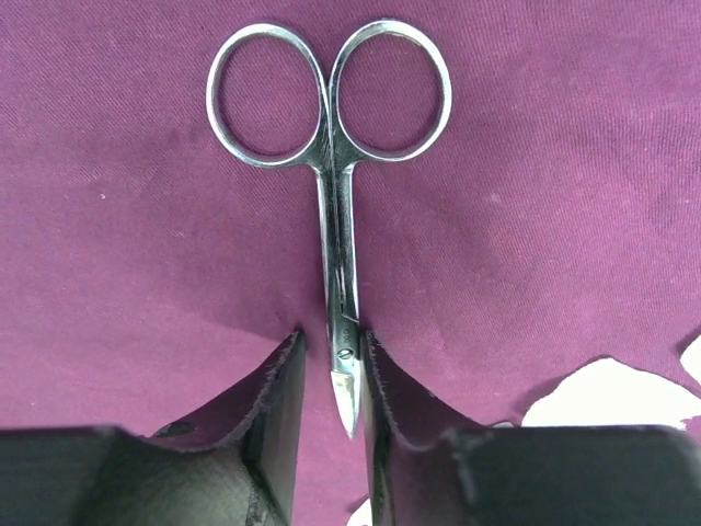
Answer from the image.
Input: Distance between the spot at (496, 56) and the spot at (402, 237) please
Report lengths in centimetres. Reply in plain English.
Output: 5.1 cm
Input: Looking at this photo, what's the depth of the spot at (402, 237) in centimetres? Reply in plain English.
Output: That's 12.1 cm.
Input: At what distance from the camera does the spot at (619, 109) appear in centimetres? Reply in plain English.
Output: The depth is 10.0 cm.
